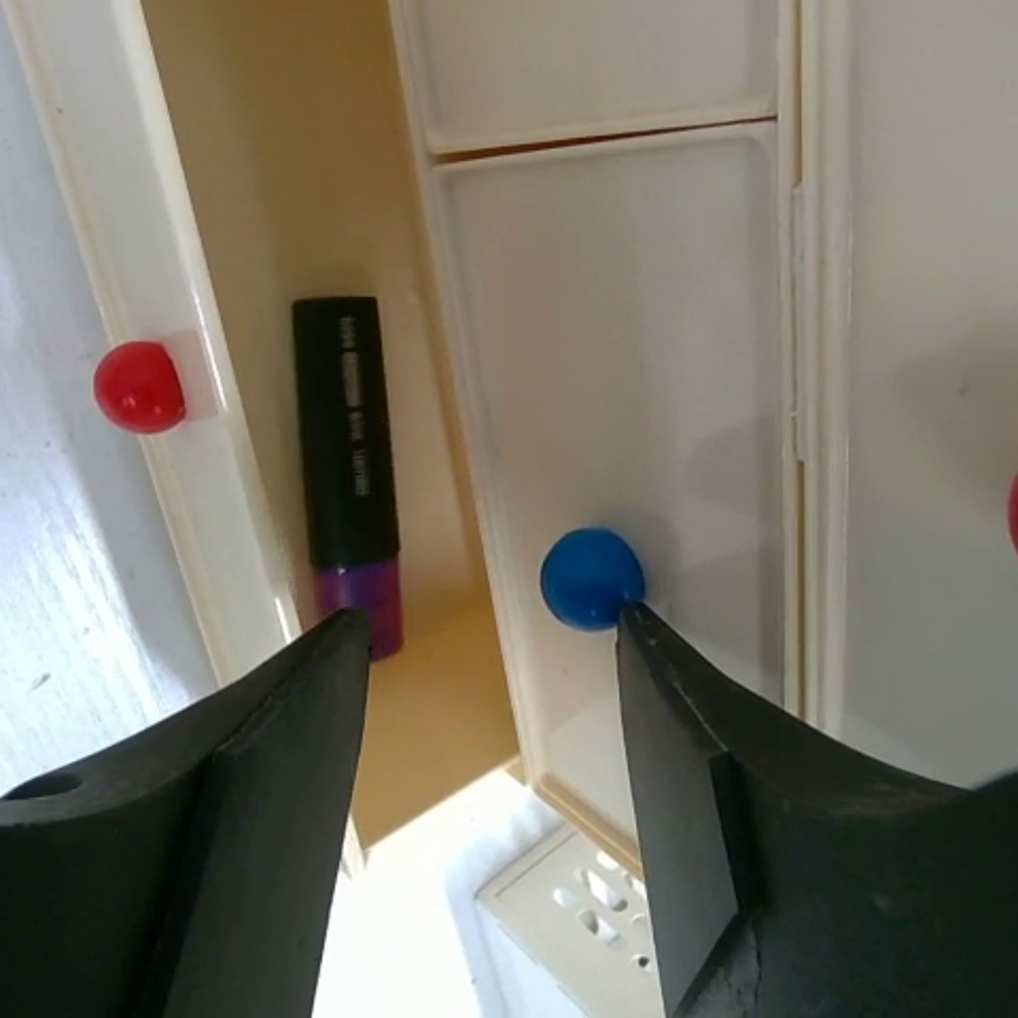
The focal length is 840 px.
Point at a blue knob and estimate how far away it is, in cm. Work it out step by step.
Position in the image: (590, 571)
Edges: (554, 615), (626, 543)
Size in the image = sqrt((626 - 554)**2 + (615 - 543)**2) = 102 px
Physical size ~ 1.9 cm
Depth = focal length * physical size / size in the image = 840 * 1.9 / 102 = 15.6 cm
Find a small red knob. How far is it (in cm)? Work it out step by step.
Position in the image: (138, 391)
Edges: (122, 344), (152, 432)
Size in the image = sqrt((152 - 122)**2 + (432 - 344)**2) = 93 px
Physical size ~ 1.9 cm
Depth = focal length * physical size / size in the image = 840 * 1.9 / 93 = 17.2 cm
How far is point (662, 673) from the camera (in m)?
0.110
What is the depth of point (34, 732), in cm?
21.3
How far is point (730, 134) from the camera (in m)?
0.101
